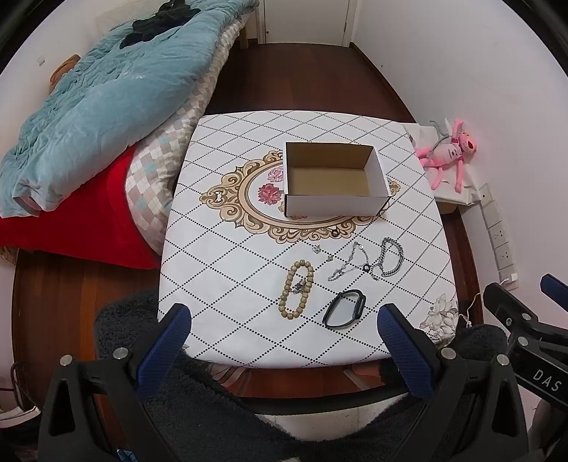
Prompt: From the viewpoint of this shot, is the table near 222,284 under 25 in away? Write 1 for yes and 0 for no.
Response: 1

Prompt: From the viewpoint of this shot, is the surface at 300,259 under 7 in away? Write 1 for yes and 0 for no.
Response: 0

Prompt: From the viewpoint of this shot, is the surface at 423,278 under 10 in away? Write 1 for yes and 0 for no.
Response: 0

